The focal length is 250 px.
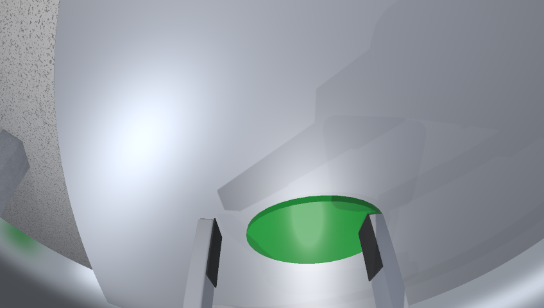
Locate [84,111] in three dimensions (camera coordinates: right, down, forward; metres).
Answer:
(-0.090, -0.021, 0.094)

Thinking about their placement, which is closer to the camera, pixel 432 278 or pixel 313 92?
pixel 313 92

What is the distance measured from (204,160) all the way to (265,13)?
0.072m

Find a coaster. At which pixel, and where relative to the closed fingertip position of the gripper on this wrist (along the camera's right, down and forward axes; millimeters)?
(310, 229), offset (13, 6, 15)

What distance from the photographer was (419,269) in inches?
9.48

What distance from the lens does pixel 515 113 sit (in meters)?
0.083

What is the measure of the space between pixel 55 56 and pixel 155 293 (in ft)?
1.506

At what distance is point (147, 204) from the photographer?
14.7cm

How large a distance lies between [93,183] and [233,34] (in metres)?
0.137

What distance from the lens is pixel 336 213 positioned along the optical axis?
0.449 ft

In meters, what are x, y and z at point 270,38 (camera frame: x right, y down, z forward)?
(-0.001, -0.037, 0.074)

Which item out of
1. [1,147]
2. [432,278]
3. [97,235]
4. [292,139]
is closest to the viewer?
[292,139]

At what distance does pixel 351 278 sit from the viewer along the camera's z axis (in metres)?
0.245

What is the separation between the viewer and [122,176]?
0.127 metres

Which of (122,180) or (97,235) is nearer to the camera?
(122,180)

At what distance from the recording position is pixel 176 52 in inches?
3.02

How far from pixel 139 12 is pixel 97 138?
0.073 metres

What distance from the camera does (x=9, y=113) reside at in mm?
833
